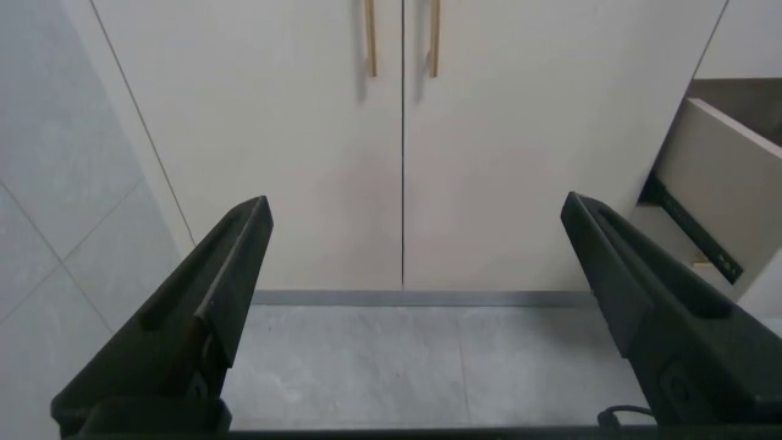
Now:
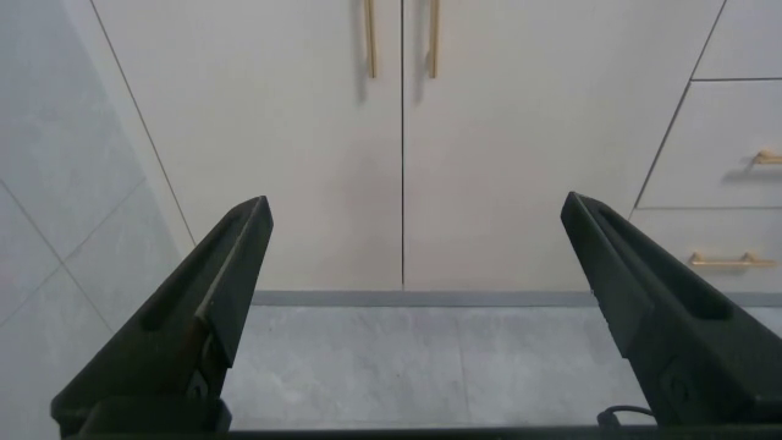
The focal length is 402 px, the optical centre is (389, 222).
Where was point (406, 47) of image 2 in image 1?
[406, 45]
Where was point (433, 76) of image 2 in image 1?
[434, 76]
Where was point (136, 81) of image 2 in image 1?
[135, 79]
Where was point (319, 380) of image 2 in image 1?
[319, 380]
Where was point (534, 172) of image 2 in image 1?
[535, 172]
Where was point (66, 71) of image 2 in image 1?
[65, 69]
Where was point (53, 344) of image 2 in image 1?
[51, 343]
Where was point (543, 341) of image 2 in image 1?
[543, 341]
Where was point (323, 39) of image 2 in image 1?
[323, 38]
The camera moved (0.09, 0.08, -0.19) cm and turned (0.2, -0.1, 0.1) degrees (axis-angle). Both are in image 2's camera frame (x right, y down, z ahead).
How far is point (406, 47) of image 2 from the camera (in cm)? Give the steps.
Same point in image 1: (406, 45)
Lens distortion: small
With the camera's turn undone = (406, 45) rotated by (-0.2, 0.1, -0.1) degrees = (406, 47)
Disparity in x = 406 − 406 = 0 px, too small to triangulate
Depth by eye ≈ 53.5 cm
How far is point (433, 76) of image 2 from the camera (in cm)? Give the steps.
Same point in image 1: (434, 76)
Lens distortion: small
With the camera's turn undone = (434, 76) rotated by (-0.2, 0.1, -0.1) degrees = (434, 77)
Disparity in x = 434 − 433 = 1 px, too small to triangulate
Depth by eye ≈ 53.9 cm
